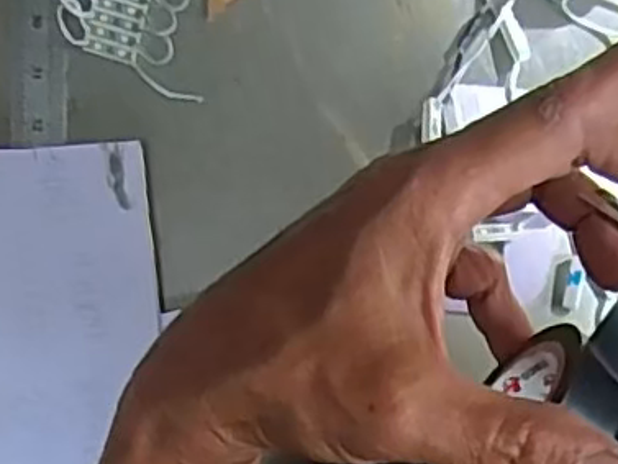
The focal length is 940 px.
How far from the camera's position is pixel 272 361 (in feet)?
0.758

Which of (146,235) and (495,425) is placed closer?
(495,425)

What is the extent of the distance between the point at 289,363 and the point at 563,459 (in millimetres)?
71

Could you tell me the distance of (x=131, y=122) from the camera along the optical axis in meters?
0.480

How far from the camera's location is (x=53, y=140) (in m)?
0.482

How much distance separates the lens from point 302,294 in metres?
0.237

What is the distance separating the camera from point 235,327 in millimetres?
246

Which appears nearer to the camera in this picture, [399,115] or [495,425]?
[495,425]

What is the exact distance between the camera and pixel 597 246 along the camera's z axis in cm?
28.3

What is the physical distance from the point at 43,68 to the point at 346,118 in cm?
15.3

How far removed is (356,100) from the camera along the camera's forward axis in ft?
1.511

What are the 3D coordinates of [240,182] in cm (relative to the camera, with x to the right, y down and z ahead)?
(-3.3, -2.4, 47.2)

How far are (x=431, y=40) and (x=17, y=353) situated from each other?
0.261 metres

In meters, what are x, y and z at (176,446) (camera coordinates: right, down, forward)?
(-0.035, 0.057, 0.249)

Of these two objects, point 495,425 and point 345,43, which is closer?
point 495,425

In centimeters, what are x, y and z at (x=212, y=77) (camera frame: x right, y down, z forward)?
(-4.6, -7.5, 46.9)

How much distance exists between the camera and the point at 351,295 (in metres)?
0.232

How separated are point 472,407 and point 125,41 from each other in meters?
0.308

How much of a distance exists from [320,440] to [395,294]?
0.041m

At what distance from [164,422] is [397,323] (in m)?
0.068

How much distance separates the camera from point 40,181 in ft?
1.562
